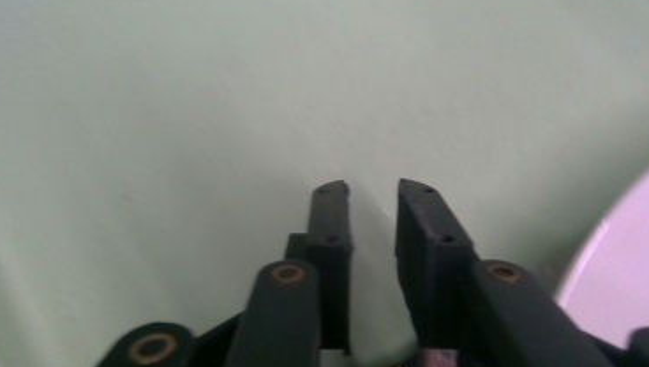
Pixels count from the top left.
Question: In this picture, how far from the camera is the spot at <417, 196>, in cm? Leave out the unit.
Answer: 9.1

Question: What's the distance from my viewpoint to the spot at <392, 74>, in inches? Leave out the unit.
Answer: 5.7

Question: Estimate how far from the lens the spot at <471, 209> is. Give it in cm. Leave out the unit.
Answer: 13.3

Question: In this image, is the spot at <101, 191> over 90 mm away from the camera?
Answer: Yes

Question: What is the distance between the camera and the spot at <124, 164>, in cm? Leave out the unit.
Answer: 15.4

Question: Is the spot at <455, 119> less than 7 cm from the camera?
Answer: No

